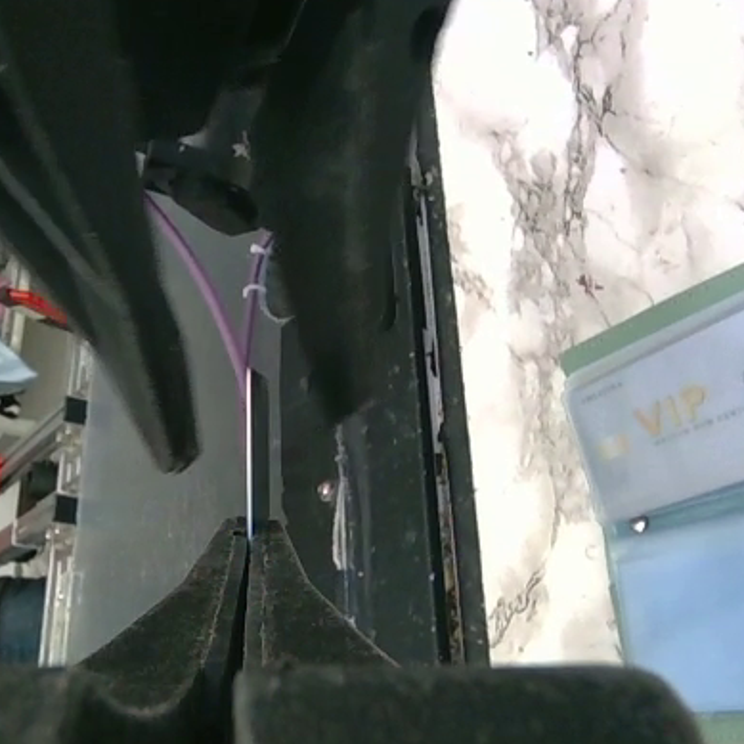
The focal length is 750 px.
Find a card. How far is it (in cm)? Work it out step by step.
Position in the image: (737, 402)
Edges: (683, 337), (733, 484)
Apparent size = sqrt((733 - 683)**2 + (484 - 337)**2) = 155 px
True size ~ 5.5 cm
Depth = focal length * true size / apparent size = 750 * 5.5 / 155 = 26.6 cm
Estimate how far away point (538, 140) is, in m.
0.374
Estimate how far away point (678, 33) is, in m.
0.319
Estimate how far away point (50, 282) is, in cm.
15.7
